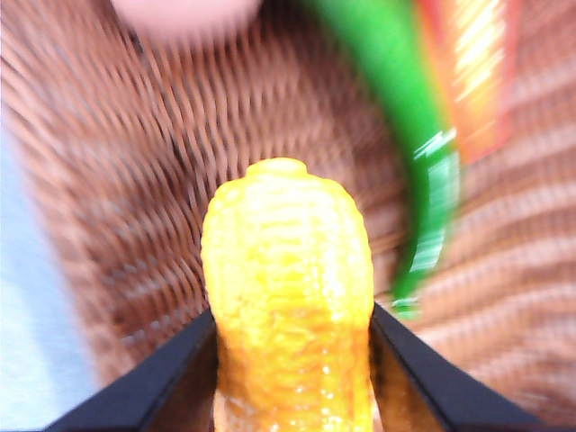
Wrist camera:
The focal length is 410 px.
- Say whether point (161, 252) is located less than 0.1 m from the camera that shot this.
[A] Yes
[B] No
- B
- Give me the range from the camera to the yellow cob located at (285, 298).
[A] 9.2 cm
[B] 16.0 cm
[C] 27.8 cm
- A
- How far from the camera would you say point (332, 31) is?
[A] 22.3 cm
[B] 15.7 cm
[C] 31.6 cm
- B
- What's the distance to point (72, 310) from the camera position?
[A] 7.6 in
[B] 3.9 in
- A
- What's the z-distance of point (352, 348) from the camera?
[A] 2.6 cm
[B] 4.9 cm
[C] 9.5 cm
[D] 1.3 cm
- C
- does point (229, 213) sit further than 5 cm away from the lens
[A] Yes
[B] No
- A
